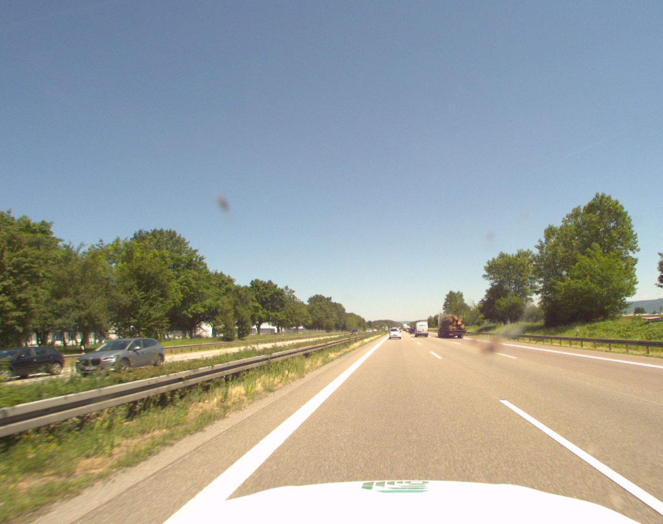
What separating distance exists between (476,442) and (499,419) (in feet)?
4.93

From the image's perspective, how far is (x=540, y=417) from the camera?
20.3 feet

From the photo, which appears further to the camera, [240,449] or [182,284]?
[182,284]

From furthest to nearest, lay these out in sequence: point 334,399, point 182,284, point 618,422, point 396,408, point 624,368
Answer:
point 182,284 > point 624,368 > point 334,399 > point 396,408 > point 618,422

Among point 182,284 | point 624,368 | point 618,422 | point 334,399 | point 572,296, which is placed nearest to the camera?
point 618,422

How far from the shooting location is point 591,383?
9933 mm

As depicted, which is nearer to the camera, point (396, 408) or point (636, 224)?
point (396, 408)

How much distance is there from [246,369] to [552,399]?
773cm

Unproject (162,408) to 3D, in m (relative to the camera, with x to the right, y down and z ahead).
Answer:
(-2.87, 2.52, 7.29)

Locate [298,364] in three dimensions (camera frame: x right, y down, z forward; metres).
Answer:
(-1.10, 3.58, 14.44)

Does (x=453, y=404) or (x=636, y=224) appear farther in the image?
(x=636, y=224)

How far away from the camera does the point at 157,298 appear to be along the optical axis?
4732cm

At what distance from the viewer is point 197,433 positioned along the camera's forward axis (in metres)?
6.37

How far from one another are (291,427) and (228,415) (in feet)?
6.03

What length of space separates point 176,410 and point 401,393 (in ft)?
15.4

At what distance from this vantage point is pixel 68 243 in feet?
128

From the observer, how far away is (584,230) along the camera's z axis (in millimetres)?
47618

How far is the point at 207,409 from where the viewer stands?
25.5 ft

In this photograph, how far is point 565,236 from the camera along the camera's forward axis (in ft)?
164

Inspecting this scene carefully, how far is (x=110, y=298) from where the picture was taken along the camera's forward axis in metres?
41.3

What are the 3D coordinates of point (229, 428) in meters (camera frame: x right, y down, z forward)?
(-1.55, 2.56, 6.35)

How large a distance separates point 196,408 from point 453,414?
4.77 metres

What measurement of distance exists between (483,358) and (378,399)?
12409mm
